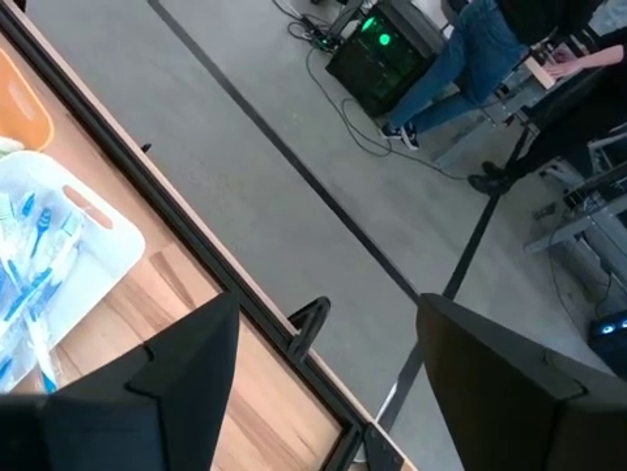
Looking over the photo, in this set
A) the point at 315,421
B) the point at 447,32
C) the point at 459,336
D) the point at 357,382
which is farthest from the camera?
the point at 447,32

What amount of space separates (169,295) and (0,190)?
0.187m

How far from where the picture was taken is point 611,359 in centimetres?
311.7

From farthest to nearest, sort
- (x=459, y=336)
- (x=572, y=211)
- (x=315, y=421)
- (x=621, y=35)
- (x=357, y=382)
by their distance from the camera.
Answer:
(x=572, y=211) → (x=621, y=35) → (x=357, y=382) → (x=315, y=421) → (x=459, y=336)

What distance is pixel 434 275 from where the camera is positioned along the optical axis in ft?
7.912

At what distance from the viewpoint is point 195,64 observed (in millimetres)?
2118

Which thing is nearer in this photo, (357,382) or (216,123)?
(357,382)

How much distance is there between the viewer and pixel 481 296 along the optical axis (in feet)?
8.501

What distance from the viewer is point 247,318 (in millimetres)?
501

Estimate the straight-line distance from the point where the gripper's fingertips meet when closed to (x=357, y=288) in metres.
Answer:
1.892

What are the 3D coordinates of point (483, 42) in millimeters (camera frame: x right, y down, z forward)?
(867, -984, 2210)

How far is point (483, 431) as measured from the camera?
0.257 ft

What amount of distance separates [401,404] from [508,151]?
10.312 feet

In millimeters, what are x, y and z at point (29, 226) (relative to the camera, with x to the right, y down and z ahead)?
(-245, -7, 349)

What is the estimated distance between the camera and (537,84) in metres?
2.650

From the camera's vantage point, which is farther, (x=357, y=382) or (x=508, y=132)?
(x=508, y=132)

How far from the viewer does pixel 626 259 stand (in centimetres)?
314.5

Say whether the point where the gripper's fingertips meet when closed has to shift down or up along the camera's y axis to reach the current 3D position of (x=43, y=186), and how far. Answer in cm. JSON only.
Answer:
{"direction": "up", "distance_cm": 6.3}

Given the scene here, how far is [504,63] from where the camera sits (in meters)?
2.269

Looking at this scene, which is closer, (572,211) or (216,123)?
(216,123)

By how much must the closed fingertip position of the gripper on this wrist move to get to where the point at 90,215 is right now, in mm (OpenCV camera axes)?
(-211, -38, 272)

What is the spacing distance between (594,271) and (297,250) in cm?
274.0

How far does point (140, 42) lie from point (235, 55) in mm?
554

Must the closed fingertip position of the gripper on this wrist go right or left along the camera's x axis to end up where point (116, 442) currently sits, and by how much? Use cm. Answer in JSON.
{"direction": "left", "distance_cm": 2.7}

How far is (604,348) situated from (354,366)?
235.2cm

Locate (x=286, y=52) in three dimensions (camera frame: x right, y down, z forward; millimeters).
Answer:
(-174, -1161, 2694)

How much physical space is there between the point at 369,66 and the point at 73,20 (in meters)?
1.740
